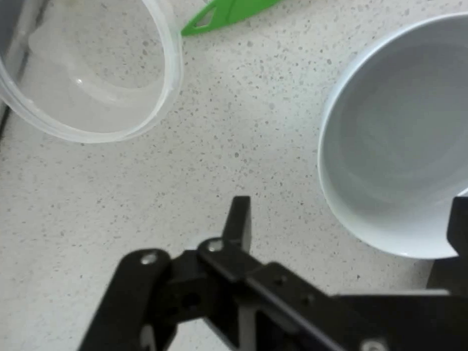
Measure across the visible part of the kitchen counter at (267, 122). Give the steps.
True size ~ 23.5 cm
Edge pixels: (249, 20), (294, 270)
Size in pixels = sqrt((294 - 249)**2 + (270 - 20)**2) = 254 px
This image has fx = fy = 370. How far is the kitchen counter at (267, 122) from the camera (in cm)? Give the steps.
Distance from the camera = focal length * true size / size in pixels = 370 * 23.5 / 254 = 34.2 cm
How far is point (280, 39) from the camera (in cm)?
28.0
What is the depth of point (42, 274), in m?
0.376
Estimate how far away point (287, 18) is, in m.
0.274
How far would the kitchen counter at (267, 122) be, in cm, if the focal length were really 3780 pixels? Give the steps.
Distance from the camera = focal length * true size / size in pixels = 3780 * 23.5 / 254 = 349.7 cm
